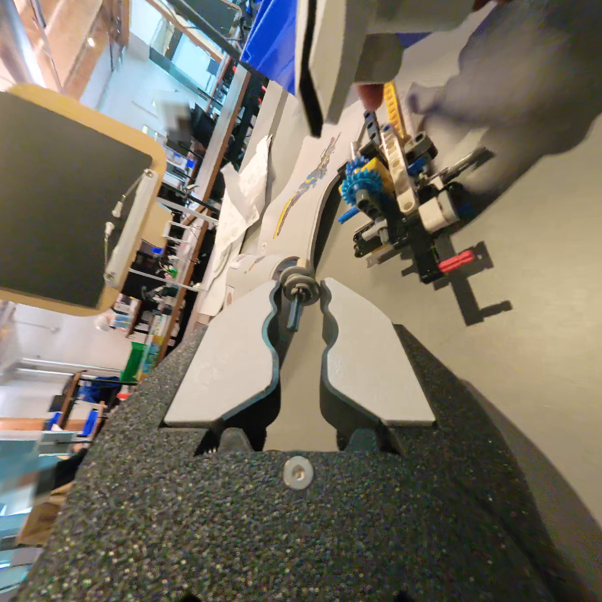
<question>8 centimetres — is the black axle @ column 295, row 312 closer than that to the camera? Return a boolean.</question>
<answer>false</answer>
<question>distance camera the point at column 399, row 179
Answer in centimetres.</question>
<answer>13.4</answer>
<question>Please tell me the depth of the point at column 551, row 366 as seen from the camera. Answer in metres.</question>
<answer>0.097</answer>
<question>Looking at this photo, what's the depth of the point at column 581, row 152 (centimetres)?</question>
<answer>10.9</answer>
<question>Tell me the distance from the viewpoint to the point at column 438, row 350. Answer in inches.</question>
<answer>5.1</answer>
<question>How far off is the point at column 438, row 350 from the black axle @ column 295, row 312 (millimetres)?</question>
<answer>77</answer>
